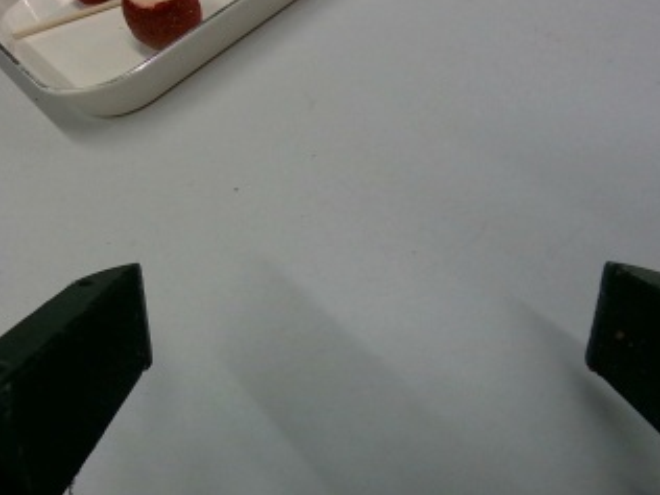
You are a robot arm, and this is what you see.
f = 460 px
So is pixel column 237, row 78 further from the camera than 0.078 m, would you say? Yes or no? Yes.
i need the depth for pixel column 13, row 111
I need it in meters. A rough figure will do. Approx. 0.19 m.
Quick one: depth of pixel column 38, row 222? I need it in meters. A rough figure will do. Approx. 0.15 m.
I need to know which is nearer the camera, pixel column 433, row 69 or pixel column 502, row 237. Pixel column 502, row 237.
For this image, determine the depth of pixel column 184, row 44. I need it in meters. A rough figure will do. Approx. 0.17 m.
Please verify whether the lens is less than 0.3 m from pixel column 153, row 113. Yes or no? Yes.
